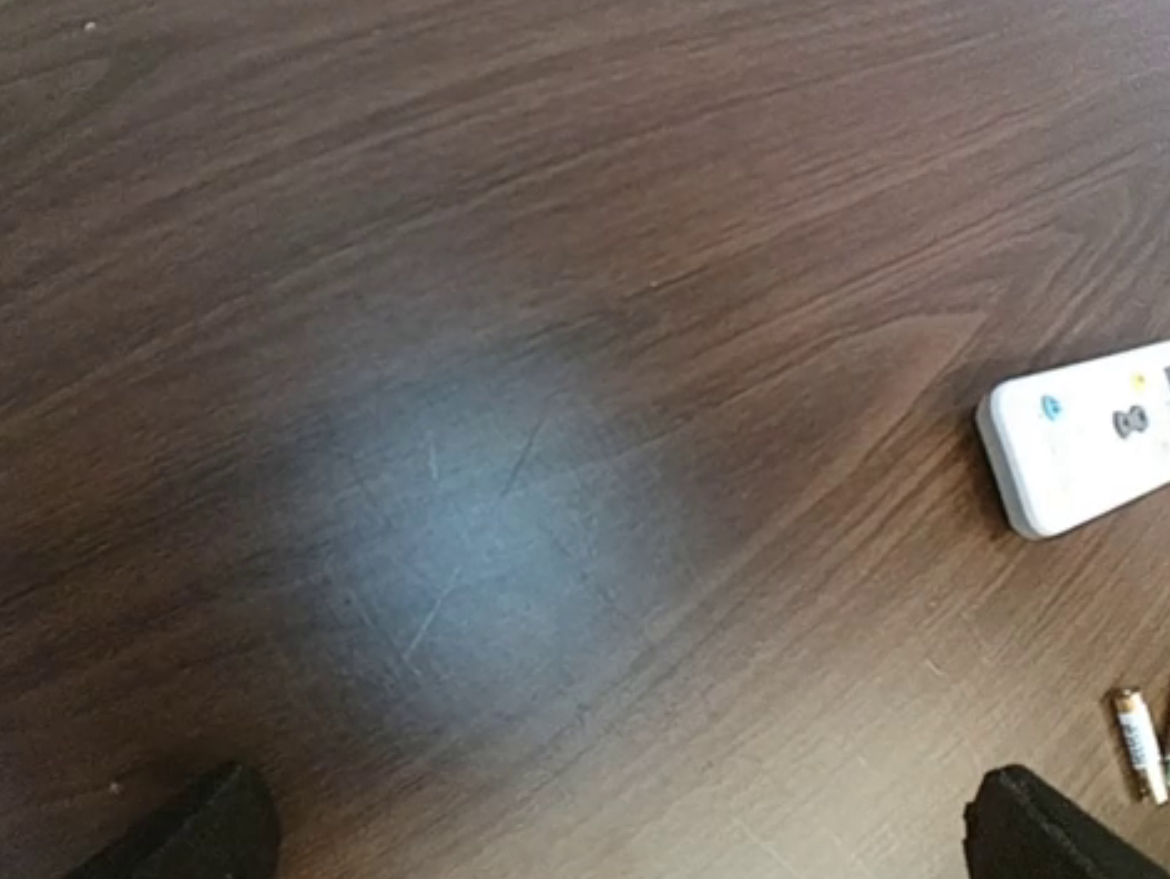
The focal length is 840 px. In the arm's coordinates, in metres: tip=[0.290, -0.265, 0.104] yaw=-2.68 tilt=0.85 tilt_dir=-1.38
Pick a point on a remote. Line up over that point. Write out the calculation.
Remote: pixel (1081, 439)
Spot straight below the gripper: (501, 772)
Offset right in the picture ~ 0.173 m
Offset up in the picture ~ 0.090 m
Picture right, in the arm's axes = (cos(yaw), sin(yaw)) = (cos(-2.68), sin(-2.68)) = (-0.895, -0.445)
Picture up, in the arm's axes = (-sin(yaw), cos(yaw)) = (0.445, -0.895)
Move = offset right * picture right + offset up * picture up = 0.173 * (-0.895, -0.445) + 0.090 * (0.445, -0.895) = (-0.115, -0.158) m
Target = tip + move = (0.290, -0.265) + (-0.115, -0.158) = (0.175, -0.423) m
Distance to move = sqrt((-0.115)**2 + (-0.158)**2) = 0.195 m
Lined up before moving (within 0.02 m)? 0.195 >= 0.02, so no
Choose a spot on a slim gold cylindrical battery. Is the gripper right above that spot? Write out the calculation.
Slim gold cylindrical battery: pixel (1136, 728)
Spot straight below the gripper: (501, 772)
Offset right in the picture ~ 0.206 m
Offset up in the picture ~ -0.003 m
Picture right, in the arm's axes = (cos(yaw), sin(yaw)) = (cos(-2.68), sin(-2.68)) = (-0.895, -0.445)
Picture up, in the arm's axes = (-sin(yaw), cos(yaw)) = (0.445, -0.895)
Move = offset right * picture right + offset up * picture up = 0.206 * (-0.895, -0.445) + (-0.003) * (0.445, -0.895) = (-0.186, -0.089) m
Target = tip + move = (0.290, -0.265) + (-0.186, -0.089) = (0.104, -0.354) m
Distance to move = sqrt((-0.186)**2 + (-0.089)**2) = 0.206 m
Lined up (within 0.02 m)? 0.206 >= 0.02, so no
